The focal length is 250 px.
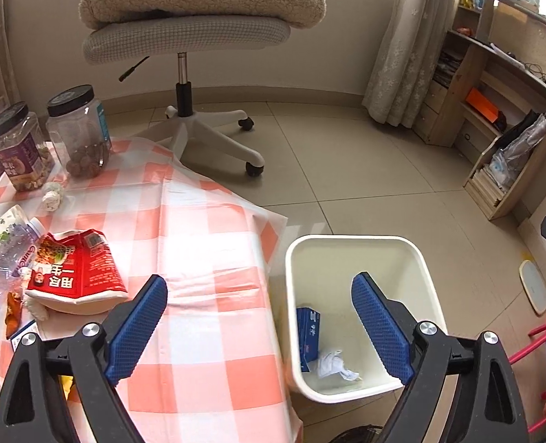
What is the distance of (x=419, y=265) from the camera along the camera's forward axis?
34.4 centimetres

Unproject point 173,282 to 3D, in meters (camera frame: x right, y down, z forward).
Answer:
(-0.119, 0.074, 0.281)

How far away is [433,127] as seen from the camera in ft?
3.793

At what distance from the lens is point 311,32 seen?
99.5 cm

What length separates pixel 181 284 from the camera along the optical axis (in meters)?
0.281

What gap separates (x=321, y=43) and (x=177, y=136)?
927mm

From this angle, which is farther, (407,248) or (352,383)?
(352,383)

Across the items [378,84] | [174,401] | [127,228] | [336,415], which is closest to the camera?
[174,401]

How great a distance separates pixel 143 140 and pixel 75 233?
0.324 metres

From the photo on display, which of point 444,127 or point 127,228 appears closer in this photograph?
point 127,228

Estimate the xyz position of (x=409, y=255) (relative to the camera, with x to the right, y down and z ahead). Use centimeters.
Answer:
(22.2, 5.7, 36.5)

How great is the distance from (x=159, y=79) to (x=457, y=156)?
5.893 feet

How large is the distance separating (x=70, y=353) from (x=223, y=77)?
1321 mm

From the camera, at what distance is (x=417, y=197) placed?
0.894 m

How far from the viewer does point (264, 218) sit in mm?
415

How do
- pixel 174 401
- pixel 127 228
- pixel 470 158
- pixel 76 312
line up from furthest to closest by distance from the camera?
pixel 470 158 → pixel 127 228 → pixel 76 312 → pixel 174 401

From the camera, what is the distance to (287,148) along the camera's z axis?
96.7 cm

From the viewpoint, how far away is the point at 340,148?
3.370 feet

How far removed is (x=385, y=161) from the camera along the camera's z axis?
1024 millimetres

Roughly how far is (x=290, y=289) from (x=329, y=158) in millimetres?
780

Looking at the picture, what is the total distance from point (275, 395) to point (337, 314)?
1.062 feet

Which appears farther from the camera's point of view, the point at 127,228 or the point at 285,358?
the point at 127,228

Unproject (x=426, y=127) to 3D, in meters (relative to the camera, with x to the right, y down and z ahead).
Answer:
(0.911, -0.541, 1.204)
